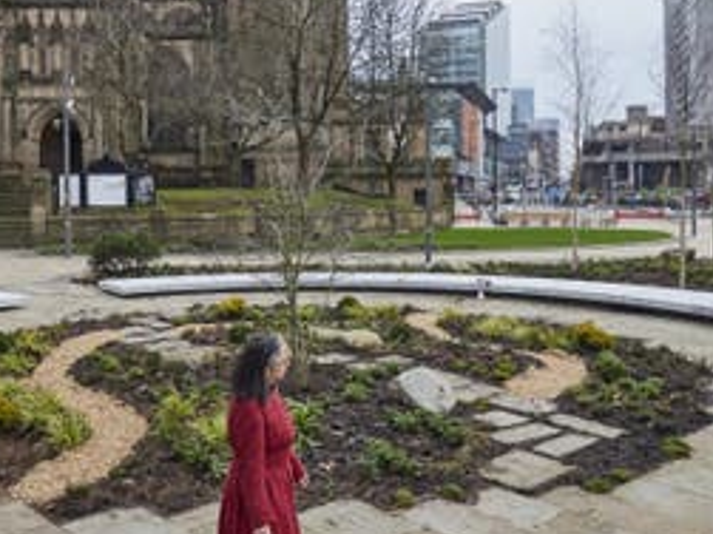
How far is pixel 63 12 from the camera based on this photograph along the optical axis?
46.9 meters

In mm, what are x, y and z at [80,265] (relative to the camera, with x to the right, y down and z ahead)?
(-7200, -84, 20691)

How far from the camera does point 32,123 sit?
4608 cm

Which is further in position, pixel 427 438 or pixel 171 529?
pixel 427 438

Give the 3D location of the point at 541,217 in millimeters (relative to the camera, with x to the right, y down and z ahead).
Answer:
(10103, -2919, 45653)

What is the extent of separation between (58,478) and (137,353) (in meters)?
3.82

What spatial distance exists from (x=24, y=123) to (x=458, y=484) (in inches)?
1818

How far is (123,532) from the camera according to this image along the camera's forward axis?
4.98 m

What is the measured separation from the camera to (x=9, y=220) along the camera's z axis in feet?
96.7

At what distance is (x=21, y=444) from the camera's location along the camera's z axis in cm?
639

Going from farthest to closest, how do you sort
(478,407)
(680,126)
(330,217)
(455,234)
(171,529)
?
(455,234) → (680,126) → (330,217) → (478,407) → (171,529)

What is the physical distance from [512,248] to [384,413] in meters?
19.4

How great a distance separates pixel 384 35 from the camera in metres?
36.6

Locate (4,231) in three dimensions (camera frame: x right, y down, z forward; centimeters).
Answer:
(-1271, -133, 2836)

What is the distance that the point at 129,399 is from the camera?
772 centimetres

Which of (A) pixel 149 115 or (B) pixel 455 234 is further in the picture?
(A) pixel 149 115

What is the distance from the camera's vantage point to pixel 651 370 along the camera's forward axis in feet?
29.5

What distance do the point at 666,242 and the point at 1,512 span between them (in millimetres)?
26909

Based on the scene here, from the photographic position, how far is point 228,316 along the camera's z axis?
11.4 m

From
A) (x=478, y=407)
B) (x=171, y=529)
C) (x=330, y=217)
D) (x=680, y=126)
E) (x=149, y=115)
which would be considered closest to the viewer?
(x=171, y=529)

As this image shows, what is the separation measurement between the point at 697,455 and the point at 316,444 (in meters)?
2.88

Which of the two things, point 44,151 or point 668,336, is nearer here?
point 668,336

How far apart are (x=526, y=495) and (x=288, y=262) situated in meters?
3.73
